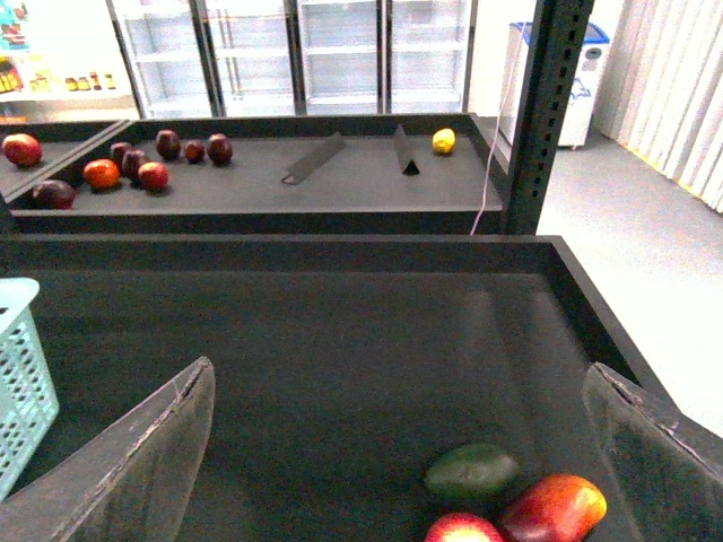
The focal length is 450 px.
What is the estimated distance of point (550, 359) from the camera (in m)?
0.66

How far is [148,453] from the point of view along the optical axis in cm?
7.3

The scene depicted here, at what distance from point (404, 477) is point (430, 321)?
283mm

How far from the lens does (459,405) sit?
59.4 centimetres

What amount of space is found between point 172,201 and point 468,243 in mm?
754

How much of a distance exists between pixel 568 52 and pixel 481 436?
565 mm

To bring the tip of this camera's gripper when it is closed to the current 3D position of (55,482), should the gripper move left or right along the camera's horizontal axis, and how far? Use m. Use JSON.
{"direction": "left", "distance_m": 0.052}

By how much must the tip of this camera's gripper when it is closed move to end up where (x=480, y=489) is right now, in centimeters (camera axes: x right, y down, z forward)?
(11.4, 19.6, 35.8)

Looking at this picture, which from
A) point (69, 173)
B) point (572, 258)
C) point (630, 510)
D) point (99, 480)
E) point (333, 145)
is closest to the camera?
point (99, 480)

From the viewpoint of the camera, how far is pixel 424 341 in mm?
698

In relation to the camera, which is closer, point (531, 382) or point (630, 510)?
point (630, 510)

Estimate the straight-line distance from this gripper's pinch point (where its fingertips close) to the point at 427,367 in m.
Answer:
0.57

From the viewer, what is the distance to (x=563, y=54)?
664 mm

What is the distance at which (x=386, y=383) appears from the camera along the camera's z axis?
0.63 m

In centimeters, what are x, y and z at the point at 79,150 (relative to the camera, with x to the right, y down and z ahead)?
(-80.9, -36.1, 127.9)

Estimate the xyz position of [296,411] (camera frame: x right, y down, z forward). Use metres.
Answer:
(-0.086, 0.178, 0.591)

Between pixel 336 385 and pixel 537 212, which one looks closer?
pixel 336 385

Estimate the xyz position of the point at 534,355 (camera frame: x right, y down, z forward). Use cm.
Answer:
(25.9, 11.8, 67.0)

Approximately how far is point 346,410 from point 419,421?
9.6cm

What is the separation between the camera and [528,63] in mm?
715

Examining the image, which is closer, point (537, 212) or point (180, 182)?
point (537, 212)

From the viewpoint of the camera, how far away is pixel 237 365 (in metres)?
0.66

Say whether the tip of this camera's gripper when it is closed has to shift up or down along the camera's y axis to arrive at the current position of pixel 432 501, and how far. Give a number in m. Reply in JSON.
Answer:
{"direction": "down", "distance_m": 0.222}

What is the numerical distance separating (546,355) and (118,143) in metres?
1.28

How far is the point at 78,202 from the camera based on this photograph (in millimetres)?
1143

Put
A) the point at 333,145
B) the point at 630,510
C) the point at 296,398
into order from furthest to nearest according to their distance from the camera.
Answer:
1. the point at 333,145
2. the point at 296,398
3. the point at 630,510

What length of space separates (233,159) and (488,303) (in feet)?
3.11
